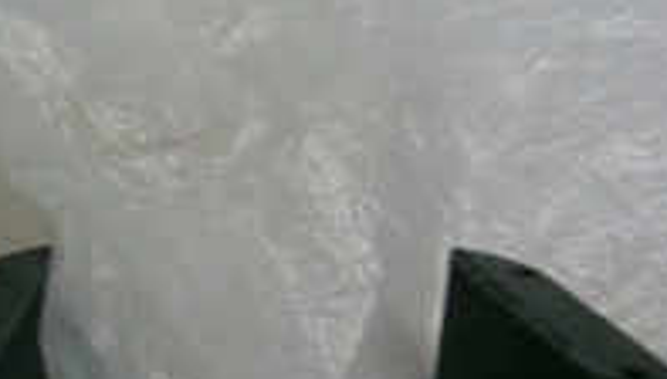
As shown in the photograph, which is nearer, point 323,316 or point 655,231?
point 323,316

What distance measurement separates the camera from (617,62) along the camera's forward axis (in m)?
0.139

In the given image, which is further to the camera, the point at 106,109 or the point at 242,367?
the point at 106,109

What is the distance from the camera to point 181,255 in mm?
94

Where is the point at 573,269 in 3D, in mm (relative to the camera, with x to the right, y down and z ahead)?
(32, 11, 110)

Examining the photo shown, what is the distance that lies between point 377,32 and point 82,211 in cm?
6.3

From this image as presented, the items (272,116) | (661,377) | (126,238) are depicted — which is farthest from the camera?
(272,116)

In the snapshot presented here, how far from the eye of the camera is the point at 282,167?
4.25 inches

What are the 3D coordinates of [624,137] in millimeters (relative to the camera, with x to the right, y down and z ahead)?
(44, -8, 128)

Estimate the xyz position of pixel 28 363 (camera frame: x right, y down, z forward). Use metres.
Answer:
(-0.033, 0.019, 0.074)

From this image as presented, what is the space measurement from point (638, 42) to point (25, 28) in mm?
105

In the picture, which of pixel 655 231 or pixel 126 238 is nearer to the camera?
pixel 126 238

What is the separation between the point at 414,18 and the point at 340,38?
1.6 centimetres

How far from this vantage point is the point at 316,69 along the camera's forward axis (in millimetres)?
124

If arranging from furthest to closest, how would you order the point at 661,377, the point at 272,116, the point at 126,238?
the point at 272,116 > the point at 126,238 > the point at 661,377

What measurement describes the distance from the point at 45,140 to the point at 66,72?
1.5 centimetres

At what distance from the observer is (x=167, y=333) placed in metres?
0.088

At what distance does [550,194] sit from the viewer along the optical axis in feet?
0.386

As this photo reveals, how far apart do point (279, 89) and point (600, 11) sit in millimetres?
65

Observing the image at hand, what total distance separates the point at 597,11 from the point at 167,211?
9.1 centimetres

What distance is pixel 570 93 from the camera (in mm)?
133

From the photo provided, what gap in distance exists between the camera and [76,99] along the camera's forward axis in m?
0.109

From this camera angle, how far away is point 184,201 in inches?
3.96
